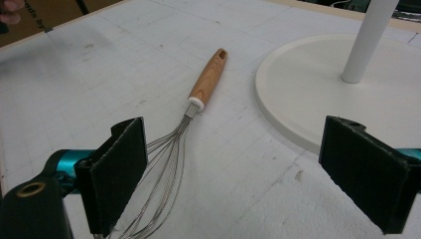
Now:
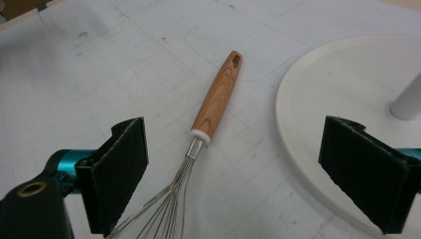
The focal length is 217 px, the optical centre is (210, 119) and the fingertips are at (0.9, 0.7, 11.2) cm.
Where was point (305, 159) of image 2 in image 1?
[282, 116]
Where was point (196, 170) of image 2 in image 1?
[192, 130]
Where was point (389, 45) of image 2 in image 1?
[339, 39]
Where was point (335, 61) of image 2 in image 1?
[299, 52]
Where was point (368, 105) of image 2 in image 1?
[326, 76]
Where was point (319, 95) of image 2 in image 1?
[288, 74]
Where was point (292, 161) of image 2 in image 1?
[271, 117]
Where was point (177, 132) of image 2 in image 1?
[175, 107]
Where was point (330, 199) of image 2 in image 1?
[302, 137]
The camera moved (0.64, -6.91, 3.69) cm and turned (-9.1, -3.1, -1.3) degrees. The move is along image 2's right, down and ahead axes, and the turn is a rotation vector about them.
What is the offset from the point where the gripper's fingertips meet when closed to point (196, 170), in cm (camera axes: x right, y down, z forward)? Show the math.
Match in image 1: (192, 130)
Lens distortion: small
With the camera's turn undone = (192, 130) rotated by (9.1, 3.1, 1.3) degrees = (204, 95)
Parallax in y = 95 - 170 = -75 px
Pixels from centre = 95 - 119 = -24 px
Depth = (focal length * move down - pixels from centre * move ahead) / parallax = (217 * (-6.91) - (-24) * 3.69) / (-75) = (-1499.47 - (-88.56)) / (-75) = -1410.91 / (-75) = 18.8 cm
Right of the camera = (x - centre x) * depth / focal length = (196 - 210) * 18.8 / 217 = -1.2 cm
Down from the camera = (y - centre y) * depth / focal length = (170 - 119) * 18.8 / 217 = 4.4 cm
Offset = (right, down, depth) - fingertips = (-1.2, 4.4, 18.8) - (0.9, 0.7, 11.2) = (-2.1, 3.7, 7.6) cm
Between the fingers? no
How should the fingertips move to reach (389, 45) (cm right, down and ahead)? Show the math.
Match in image 1: (339, 39)
Lens distortion: small
With the camera's turn undone = (339, 39) rotated by (9.1, 3.1, 1.3) degrees = (369, -3)
Parallax in y = -3 - 45 = -48 px
Pixels from centre = -3 - 119 = -122 px
Depth = (focal length * move down - pixels from centre * move ahead) / parallax = (217 * (-6.91) - (-122) * 3.69) / (-48) = (-1499.47 - (-450.18)) / (-48) = -1049.29 / (-48) = 21.9 cm
Right of the camera ≈ 18.4 cm
Down from the camera ≈ -7.5 cm
Offset = (right, down, depth) - fingertips = (18.4, -7.5, 21.9) - (0.9, 0.7, 11.2) = (17.5, -8.2, 10.7) cm
Between the fingers? no
